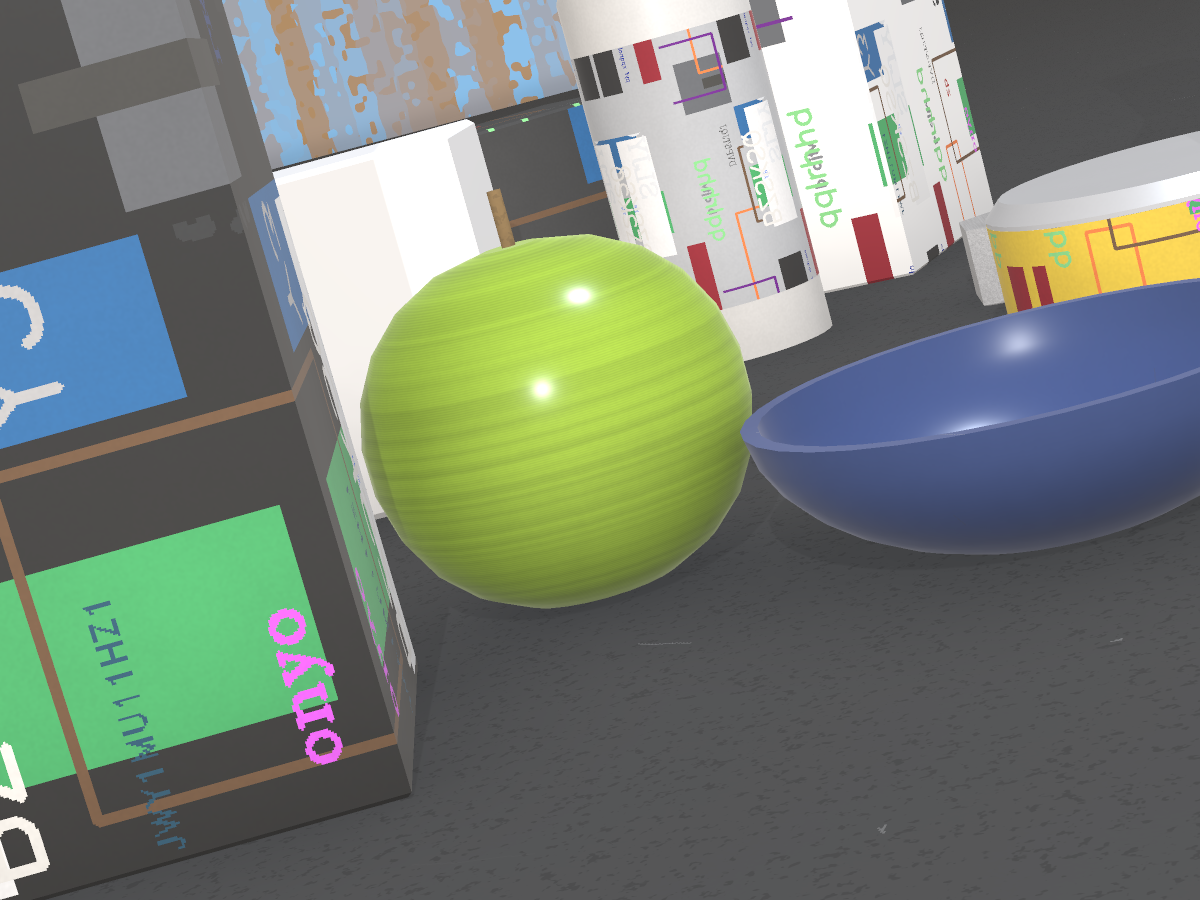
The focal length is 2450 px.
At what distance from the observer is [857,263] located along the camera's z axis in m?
0.74

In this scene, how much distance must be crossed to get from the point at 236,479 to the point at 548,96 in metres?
3.19

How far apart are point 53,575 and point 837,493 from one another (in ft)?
0.39

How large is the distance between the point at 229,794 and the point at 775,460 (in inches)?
4.00

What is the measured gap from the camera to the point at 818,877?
0.913ft

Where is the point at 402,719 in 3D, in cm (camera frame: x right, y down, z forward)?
(-3.0, 4.0, 36.8)

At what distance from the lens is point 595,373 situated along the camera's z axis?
0.40 meters

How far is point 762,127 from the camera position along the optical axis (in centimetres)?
65.6

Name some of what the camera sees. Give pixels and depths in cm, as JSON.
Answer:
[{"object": "bowl", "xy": [1009, 463], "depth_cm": 36.0}]

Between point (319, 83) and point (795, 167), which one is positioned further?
point (319, 83)

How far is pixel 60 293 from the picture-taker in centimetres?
33.6

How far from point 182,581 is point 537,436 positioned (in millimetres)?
79

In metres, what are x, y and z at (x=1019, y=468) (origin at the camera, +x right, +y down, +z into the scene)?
(0.062, 0.003, 0.361)

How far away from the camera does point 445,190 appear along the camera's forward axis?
559mm

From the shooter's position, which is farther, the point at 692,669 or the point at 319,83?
the point at 319,83

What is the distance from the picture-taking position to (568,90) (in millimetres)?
3488

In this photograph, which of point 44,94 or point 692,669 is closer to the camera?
point 44,94

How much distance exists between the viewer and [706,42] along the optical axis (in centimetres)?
64.6
